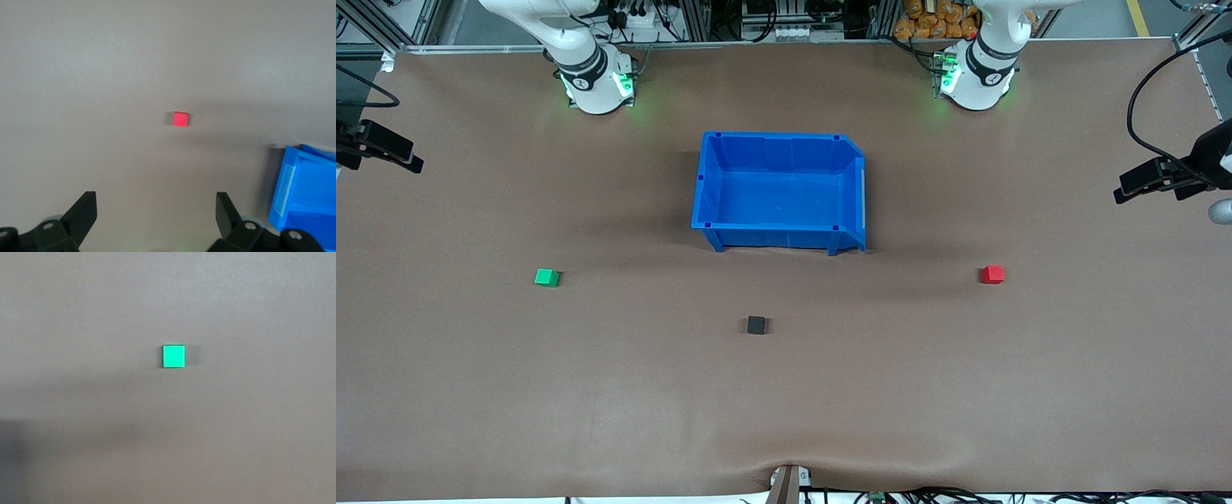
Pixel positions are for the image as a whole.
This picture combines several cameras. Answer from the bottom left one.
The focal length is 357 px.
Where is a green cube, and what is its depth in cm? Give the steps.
Location: (174, 356)
Edge pixels: (163, 356), (185, 356)
Size in pixels = 185 - 163 = 22 px
True size ≈ 3.8 cm
Depth = focal length · true size / size in pixels = 357 · 3.8 / 22 = 61.7 cm
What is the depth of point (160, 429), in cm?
64.4
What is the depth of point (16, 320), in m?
0.609
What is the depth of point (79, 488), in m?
0.675
